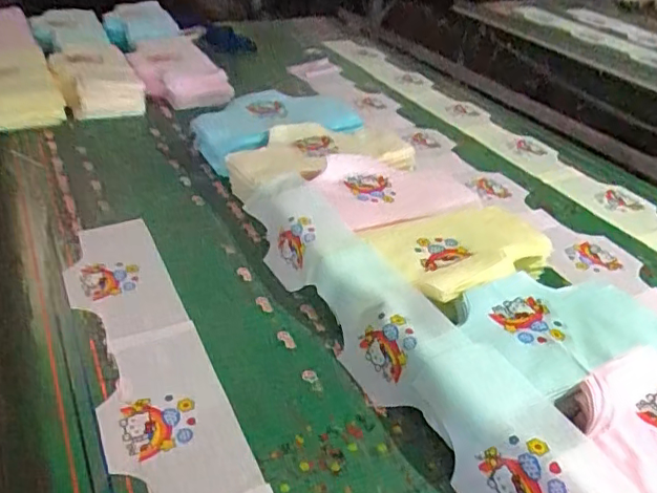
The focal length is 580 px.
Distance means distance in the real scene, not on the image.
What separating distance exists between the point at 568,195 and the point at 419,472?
2.276ft

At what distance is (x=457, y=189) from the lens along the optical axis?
1.03 m

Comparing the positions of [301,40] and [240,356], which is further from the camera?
[301,40]

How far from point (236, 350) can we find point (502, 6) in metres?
1.93

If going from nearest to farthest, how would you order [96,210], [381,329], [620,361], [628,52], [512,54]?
1. [620,361]
2. [381,329]
3. [96,210]
4. [628,52]
5. [512,54]

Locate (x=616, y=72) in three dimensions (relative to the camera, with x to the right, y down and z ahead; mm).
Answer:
(767, -462, 1554)

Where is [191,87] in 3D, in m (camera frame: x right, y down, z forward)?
(-0.289, -0.335, 1.231)

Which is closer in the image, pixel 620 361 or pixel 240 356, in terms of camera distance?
pixel 620 361

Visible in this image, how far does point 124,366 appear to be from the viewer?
68.4 cm

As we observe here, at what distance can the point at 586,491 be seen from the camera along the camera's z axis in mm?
512

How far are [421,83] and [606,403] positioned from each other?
111.4 cm

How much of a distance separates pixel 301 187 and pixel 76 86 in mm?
693

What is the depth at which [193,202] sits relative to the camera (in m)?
1.04

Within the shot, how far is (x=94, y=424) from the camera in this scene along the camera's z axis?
62.3 cm

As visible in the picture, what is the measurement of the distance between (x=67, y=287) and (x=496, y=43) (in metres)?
1.56

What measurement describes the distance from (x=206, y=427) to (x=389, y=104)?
3.213ft

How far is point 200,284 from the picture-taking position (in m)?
0.84

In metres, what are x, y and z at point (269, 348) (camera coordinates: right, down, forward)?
(-0.075, 0.129, 0.734)

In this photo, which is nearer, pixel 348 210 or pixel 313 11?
pixel 348 210

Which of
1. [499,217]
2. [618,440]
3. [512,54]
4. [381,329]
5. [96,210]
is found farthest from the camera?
[512,54]

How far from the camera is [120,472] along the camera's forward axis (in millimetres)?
579

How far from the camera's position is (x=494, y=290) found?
2.441 feet

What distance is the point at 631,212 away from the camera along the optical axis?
3.483 ft
